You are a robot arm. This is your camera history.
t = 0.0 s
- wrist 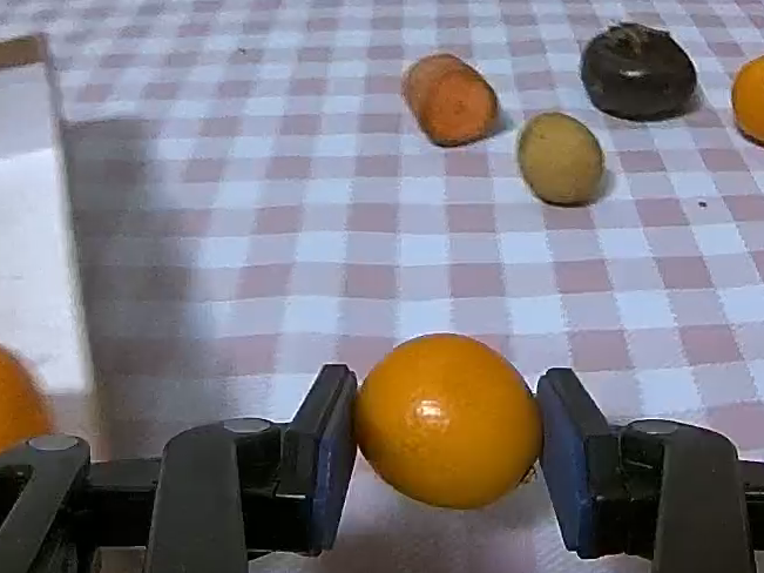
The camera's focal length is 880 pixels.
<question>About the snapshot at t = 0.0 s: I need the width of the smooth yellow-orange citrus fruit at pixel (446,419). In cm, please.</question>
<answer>3.1</answer>
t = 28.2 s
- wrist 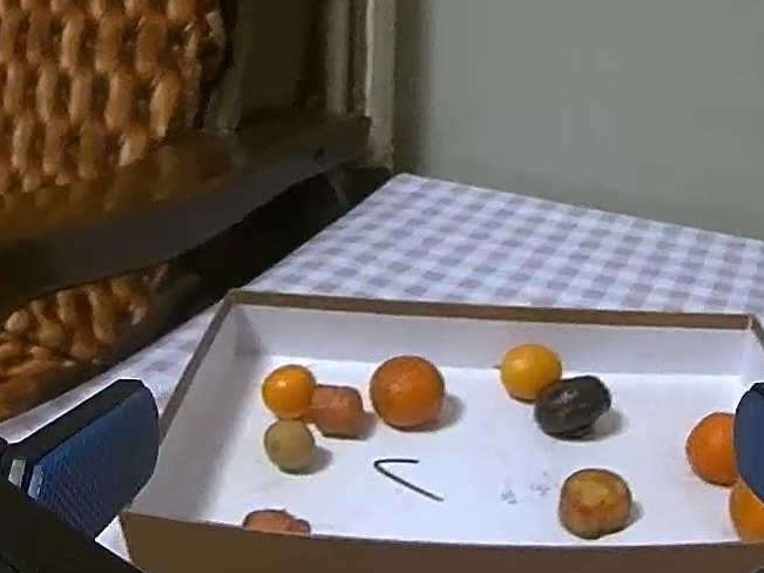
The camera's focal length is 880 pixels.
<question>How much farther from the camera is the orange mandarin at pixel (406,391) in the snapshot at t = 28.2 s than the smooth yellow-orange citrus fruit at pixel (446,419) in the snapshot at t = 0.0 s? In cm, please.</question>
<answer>32.8</answer>
